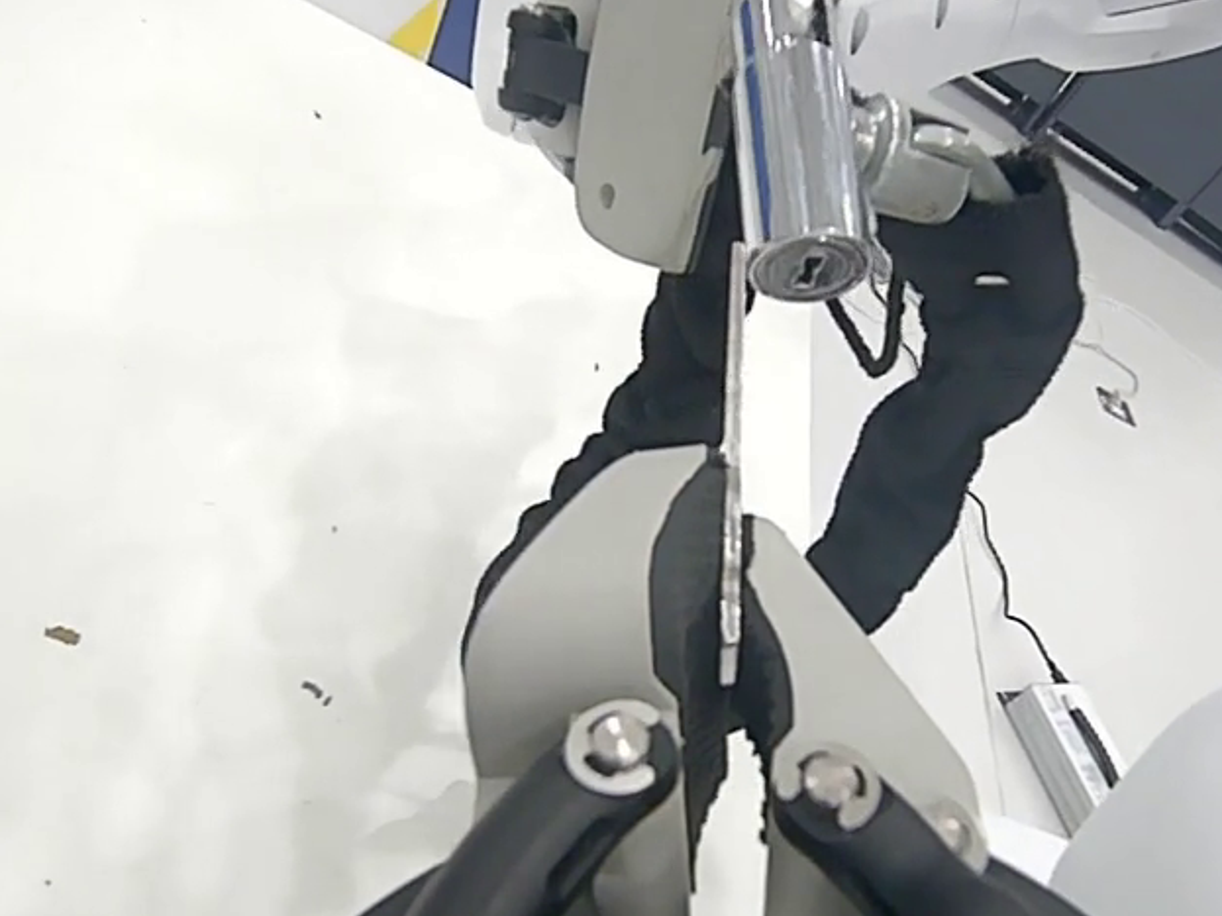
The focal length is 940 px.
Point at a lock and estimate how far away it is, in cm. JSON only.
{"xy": [797, 130], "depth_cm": 13.4}
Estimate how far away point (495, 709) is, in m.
0.10
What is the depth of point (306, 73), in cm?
59.4
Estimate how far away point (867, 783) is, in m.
0.09
